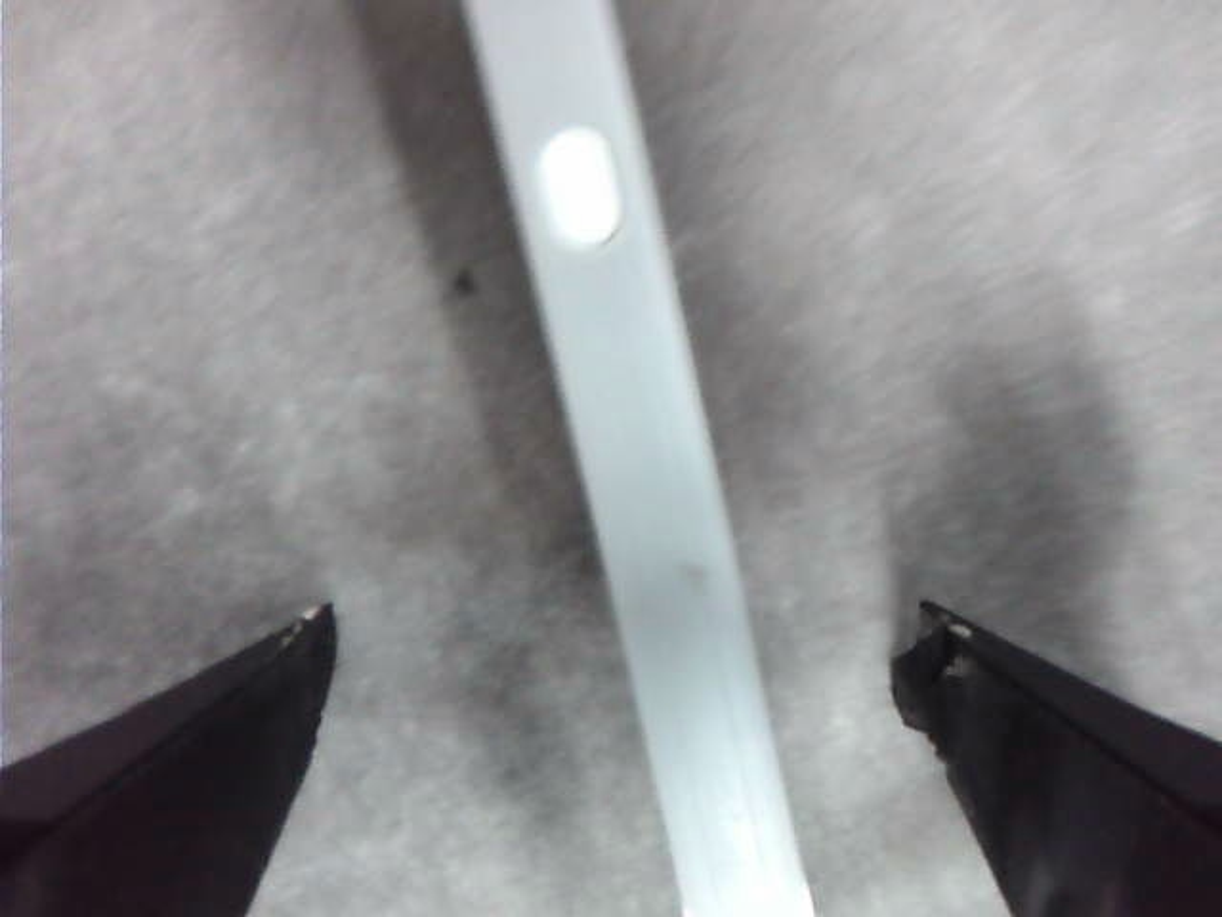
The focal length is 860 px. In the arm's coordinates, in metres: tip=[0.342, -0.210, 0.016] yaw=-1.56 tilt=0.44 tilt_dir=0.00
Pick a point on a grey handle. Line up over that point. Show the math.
Grey handle: at (638, 518)
Spot straight below the gripper: (624, 635)
Offset right in the picture ≈ 0.002 m
Offset up in the picture ≈ 0.018 m
Picture right, in the arm's axes = (cos(yaw), sin(yaw)) = (cos(-1.56), sin(-1.56)) = (0.011, -1.000)
Picture up, in the arm's axes = (-sin(yaw), cos(yaw)) = (1.000, 0.011)
Move = offset right × picture right + offset up × picture up = 0.002 × (0.011, -1.000) + 0.018 × (1.000, 0.011) = (0.018, -0.002) m
Target = tip + move = (0.342, -0.210) + (0.018, -0.002) = (0.360, -0.212) m
Length of the move = √(0.018² + (-0.002)²) = 0.018 m
Lined up already (within 0.02 m)? 0.018 < 0.02, so yes
